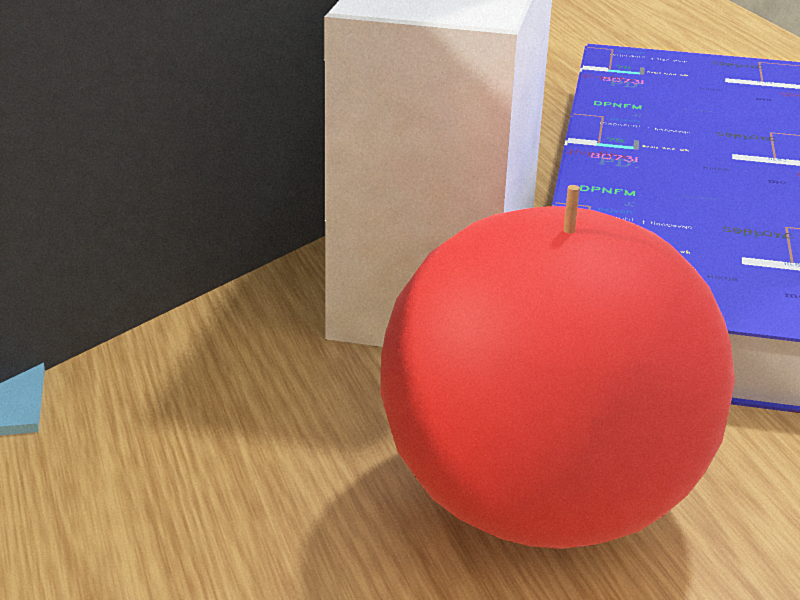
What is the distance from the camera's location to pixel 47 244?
334 mm

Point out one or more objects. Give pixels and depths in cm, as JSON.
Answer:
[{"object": "box", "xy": [422, 138], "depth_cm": 32.9}]

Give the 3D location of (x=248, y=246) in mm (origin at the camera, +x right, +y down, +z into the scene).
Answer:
(-48, -17, 396)

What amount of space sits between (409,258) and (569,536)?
107 mm

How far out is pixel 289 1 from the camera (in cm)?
37.3

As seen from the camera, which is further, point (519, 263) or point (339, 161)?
point (339, 161)

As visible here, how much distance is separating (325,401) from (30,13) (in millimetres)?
124

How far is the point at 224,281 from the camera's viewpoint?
0.39 m

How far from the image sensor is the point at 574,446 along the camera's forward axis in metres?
0.25

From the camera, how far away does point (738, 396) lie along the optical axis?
1.130 ft

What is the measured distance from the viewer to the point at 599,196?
0.40 m

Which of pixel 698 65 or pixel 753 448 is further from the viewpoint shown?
pixel 698 65

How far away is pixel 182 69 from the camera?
1.147ft

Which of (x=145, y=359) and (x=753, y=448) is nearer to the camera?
(x=753, y=448)

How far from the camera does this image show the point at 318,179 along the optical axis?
0.41 metres

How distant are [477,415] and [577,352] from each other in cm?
2.4

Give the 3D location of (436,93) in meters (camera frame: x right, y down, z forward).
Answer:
(0.009, -0.053, 0.322)
